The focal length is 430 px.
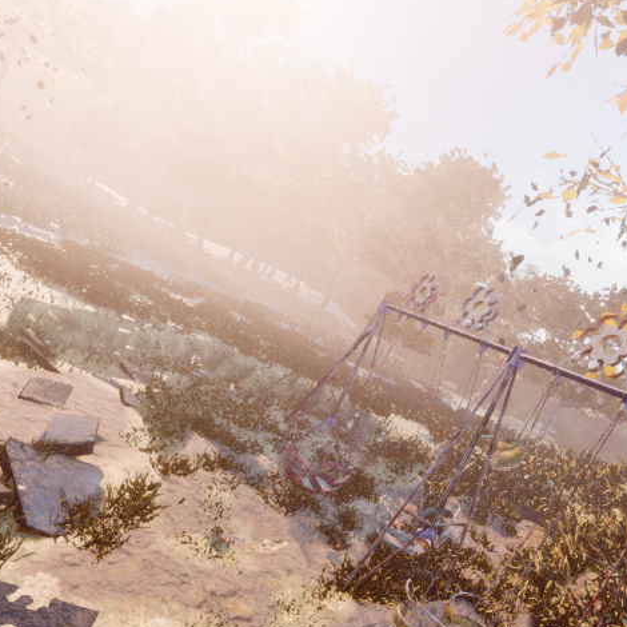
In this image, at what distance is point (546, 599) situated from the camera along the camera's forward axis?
10500 mm

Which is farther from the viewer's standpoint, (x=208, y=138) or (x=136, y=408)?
(x=208, y=138)

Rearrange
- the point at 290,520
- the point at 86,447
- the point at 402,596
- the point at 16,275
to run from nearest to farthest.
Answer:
the point at 402,596 < the point at 86,447 < the point at 290,520 < the point at 16,275

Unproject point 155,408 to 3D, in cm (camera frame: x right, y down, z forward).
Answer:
(-472, 294, 1308)

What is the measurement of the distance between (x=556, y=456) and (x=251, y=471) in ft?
73.1

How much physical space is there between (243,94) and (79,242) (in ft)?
123

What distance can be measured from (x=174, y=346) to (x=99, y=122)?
5463cm

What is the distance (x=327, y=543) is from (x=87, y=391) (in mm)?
8144

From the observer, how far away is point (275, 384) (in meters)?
21.5

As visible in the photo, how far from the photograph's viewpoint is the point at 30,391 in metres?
11.3

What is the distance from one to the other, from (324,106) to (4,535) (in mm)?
63728

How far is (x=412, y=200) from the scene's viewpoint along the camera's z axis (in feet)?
177

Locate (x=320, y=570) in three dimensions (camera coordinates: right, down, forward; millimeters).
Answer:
(188, 5814, 9216)

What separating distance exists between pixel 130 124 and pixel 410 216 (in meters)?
39.2

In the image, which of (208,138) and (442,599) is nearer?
(442,599)

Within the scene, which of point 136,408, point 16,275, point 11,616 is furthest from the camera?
point 16,275

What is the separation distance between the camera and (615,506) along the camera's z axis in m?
17.9

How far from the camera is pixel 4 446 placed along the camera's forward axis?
830 centimetres

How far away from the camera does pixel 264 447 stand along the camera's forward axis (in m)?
14.3

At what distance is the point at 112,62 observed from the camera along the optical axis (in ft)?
194

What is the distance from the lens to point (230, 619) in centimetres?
676

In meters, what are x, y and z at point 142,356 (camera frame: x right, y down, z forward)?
(-6.89, 1.85, 17.82)

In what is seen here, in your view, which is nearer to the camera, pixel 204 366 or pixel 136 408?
pixel 136 408
